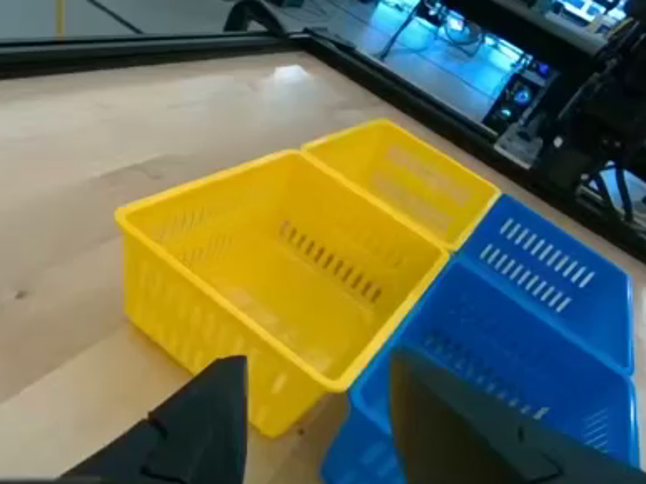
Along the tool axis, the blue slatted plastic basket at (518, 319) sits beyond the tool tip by 168 mm.
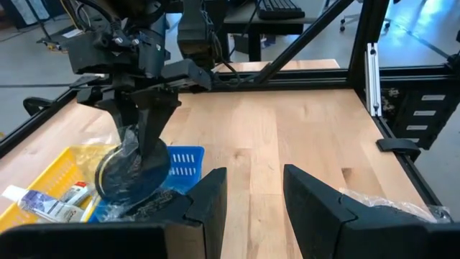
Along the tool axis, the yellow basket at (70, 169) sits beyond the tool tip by 223 mm.
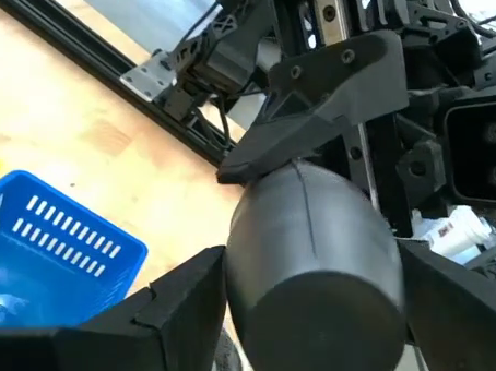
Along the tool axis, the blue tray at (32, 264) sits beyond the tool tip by 137 mm.
